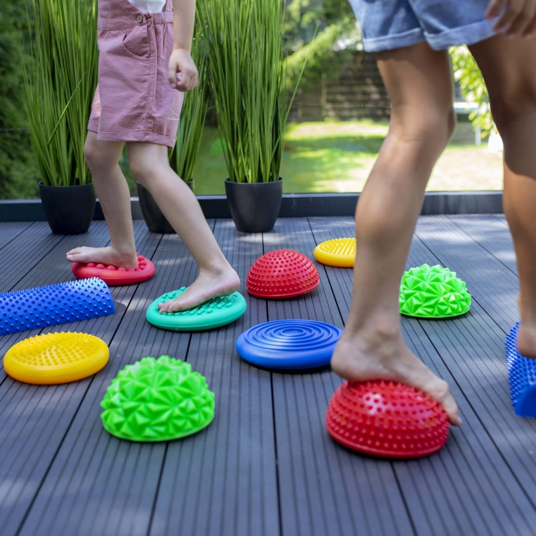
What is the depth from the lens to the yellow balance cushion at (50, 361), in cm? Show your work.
Opposite edges: (3, 363), (109, 353)
Actual span across the view ~ 29.9 cm
Span in the image = sqrt((109 - 3)**2 + (363 - 353)**2) = 106 px
Focal length ~ 630 px
Depth = focal length * actual span / span in the image = 630 * 29.9 / 106 = 177.7 cm
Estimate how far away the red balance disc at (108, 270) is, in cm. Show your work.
Opposite edges: (75, 276), (154, 266)
Actual span across the view ~ 32.8 cm
Span in the image = sqrt((154 - 75)**2 + (276 - 266)**2) = 80 px
Depth = focal length * actual span / span in the image = 630 * 32.8 / 80 = 258.3 cm
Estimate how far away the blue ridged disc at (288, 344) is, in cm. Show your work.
Opposite edges: (235, 344), (336, 344)
Actual span across the view ~ 29.0 cm
Span in the image = 336 - 235 = 101 px
Depth = focal length * actual span / span in the image = 630 * 29.0 / 101 = 180.9 cm
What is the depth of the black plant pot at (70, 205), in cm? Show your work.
Opposite edges: (41, 203), (95, 203)
Actual span across the view ~ 28.9 cm
Span in the image = 95 - 41 = 54 px
Depth = focal length * actual span / span in the image = 630 * 28.9 / 54 = 337.2 cm
